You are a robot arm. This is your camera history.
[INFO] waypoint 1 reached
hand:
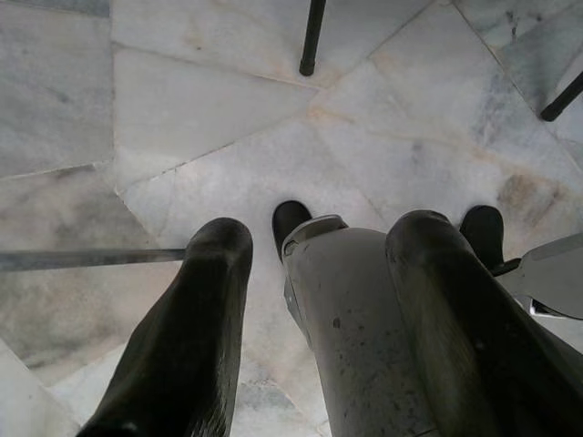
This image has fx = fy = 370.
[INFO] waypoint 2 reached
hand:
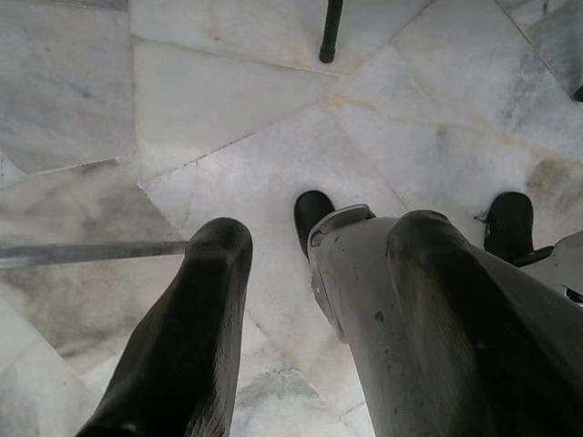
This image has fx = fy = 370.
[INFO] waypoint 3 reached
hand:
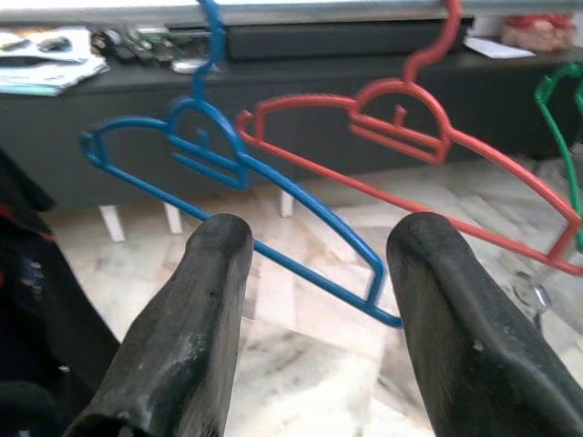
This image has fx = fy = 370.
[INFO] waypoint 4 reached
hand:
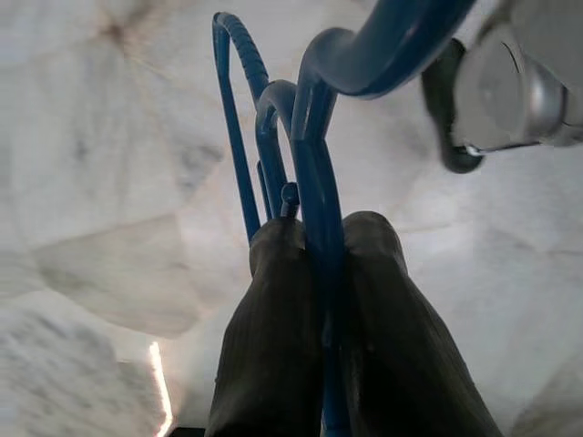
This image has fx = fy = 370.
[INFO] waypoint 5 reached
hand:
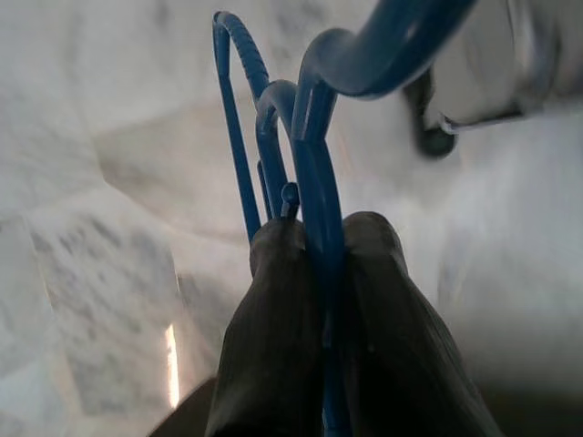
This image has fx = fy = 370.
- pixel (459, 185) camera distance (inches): 22.2
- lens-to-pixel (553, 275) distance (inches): 22.6
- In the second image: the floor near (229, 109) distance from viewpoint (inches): 22.5
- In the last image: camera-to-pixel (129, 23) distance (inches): 22.4
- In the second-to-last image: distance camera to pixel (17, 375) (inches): 32.8
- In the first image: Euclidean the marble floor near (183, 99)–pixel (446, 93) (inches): 16.7
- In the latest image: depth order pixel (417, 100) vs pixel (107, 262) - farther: pixel (107, 262)
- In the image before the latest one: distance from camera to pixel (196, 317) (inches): 27.4
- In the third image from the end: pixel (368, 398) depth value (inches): 32.5
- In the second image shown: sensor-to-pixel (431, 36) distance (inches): 22.3
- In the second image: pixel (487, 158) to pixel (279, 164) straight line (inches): 13.3
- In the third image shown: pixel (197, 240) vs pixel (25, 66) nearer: pixel (197, 240)
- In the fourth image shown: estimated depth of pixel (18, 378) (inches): 32.8
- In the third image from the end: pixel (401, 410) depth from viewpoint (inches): 31.8
